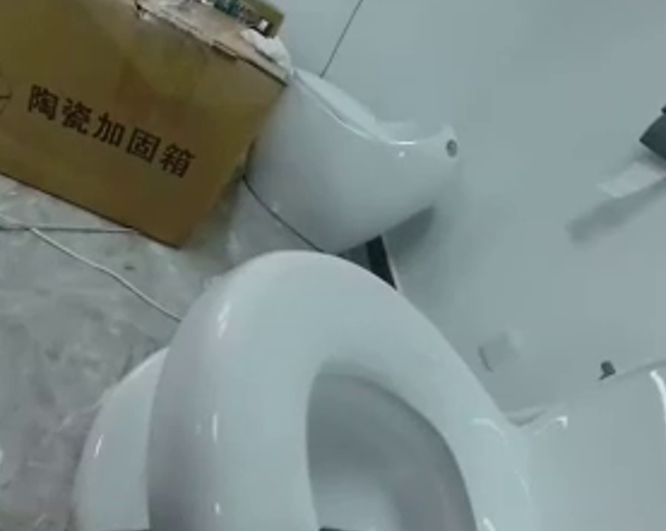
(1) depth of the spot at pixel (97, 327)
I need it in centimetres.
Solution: 57.8 centimetres.
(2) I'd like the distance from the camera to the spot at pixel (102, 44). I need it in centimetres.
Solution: 55.0 centimetres.
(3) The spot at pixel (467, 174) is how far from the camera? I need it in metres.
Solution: 1.519 metres.
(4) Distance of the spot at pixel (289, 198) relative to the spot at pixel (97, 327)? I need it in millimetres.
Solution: 872 millimetres.
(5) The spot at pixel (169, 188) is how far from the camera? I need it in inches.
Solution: 29.9 inches.
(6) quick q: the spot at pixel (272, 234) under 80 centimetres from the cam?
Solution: No.
